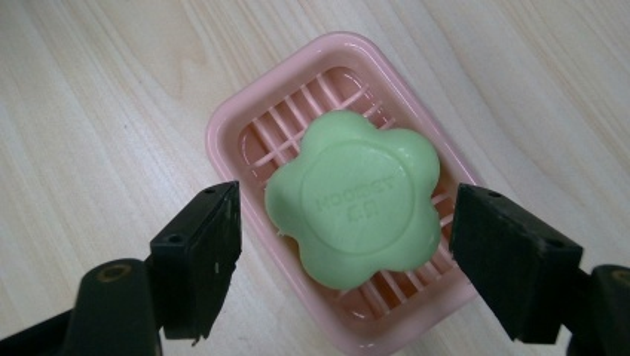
- Considering only width, is the green soap too wide to pass between fingers opened to 8 cm? (yes/no)
- No
- Is the green soap down or up from the pink soap dish @ (338, 76) as it appears in the image?
- Down
